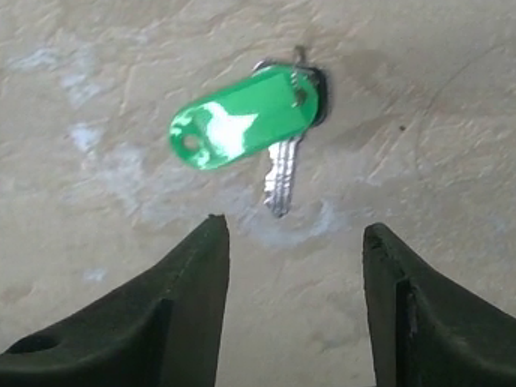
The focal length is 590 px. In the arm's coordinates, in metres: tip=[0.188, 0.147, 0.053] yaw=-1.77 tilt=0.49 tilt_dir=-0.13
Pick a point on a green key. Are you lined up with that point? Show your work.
Green key: pixel (264, 110)
Where the gripper would land: (301, 170)
Error right in the image ≈ -0.011 m
Error up in the image ≈ 0.022 m
Image right, in the arm's axes = (cos(yaw), sin(yaw)) = (cos(-1.77), sin(-1.77)) = (-0.198, -0.980)
Image up, in the arm's axes = (-sin(yaw), cos(yaw)) = (0.980, -0.198)
Move = error right · image right + error up · image up = -0.011 · (-0.198, -0.980) + 0.022 · (0.980, -0.198) = (0.024, 0.006) m
Target = tip + move = (0.188, 0.147) + (0.024, 0.006) = (0.212, 0.153) m
Length of the move = √(0.024² + 0.006²) = 0.025 m
Lined up (within 0.02 m)? 0.025 ≥ 0.02, so no
